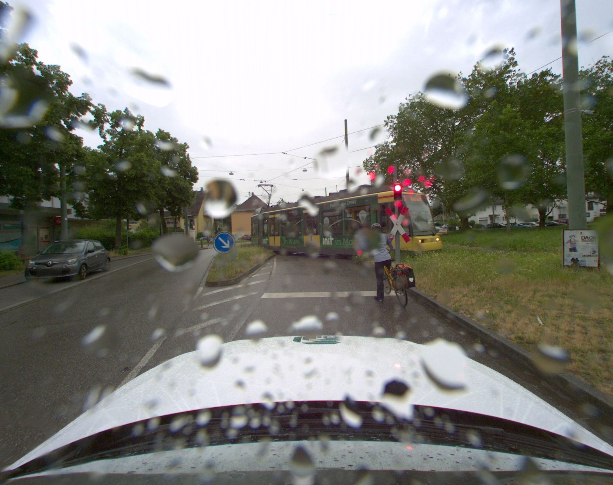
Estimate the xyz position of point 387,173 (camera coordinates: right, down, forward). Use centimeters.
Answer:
(988, -828, 3398)

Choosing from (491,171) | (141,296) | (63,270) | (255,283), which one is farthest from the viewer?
(491,171)

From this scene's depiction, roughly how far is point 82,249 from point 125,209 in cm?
1293

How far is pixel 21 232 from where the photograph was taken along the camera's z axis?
21004mm

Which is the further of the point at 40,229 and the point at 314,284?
the point at 40,229

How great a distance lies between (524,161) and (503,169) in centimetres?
165

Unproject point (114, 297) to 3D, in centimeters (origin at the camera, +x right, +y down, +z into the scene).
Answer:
(-508, 141, 770)

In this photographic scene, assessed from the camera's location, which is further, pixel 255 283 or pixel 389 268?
pixel 255 283

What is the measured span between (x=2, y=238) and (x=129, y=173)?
30.7 ft

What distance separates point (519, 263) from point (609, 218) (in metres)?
38.2

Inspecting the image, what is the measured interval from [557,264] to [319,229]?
10.1 m

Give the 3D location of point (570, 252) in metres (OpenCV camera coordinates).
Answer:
(6.43, 0.23, 6.76)

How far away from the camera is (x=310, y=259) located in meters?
14.7

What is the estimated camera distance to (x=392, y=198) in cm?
1160

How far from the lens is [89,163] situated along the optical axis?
1941 centimetres

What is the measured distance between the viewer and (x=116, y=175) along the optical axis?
20.7 metres

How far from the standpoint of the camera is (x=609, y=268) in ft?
20.9

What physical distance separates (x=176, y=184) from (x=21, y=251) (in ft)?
42.7

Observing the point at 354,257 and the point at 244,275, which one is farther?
the point at 354,257

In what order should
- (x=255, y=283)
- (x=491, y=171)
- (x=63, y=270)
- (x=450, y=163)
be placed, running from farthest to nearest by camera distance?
(x=450, y=163)
(x=491, y=171)
(x=63, y=270)
(x=255, y=283)

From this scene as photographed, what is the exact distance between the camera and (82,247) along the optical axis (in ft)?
36.5

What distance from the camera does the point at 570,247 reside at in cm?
674

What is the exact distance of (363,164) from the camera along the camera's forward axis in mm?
9924
